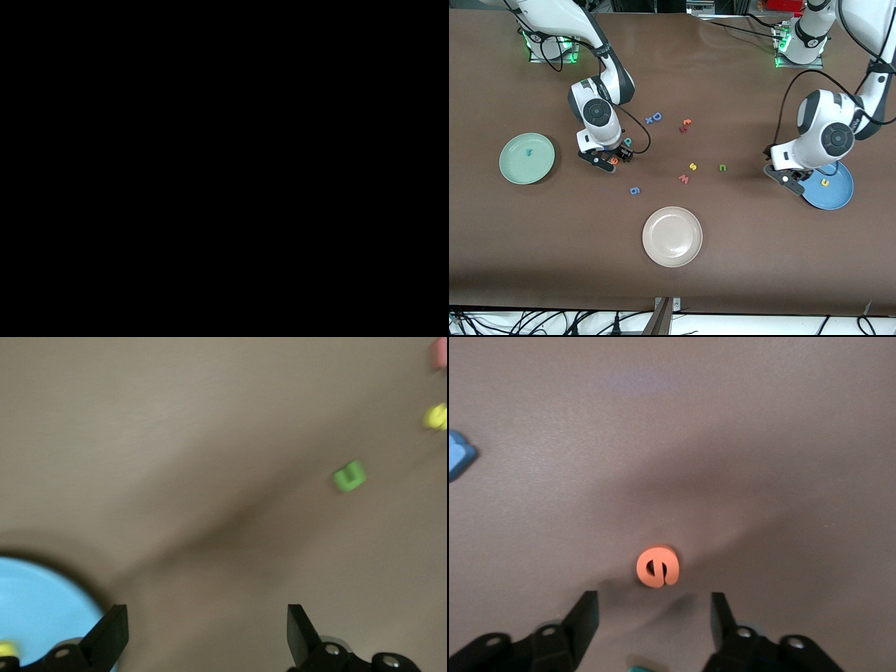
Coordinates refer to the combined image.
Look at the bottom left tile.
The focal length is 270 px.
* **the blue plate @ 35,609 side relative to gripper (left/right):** left
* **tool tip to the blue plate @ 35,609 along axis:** 3.1 inches
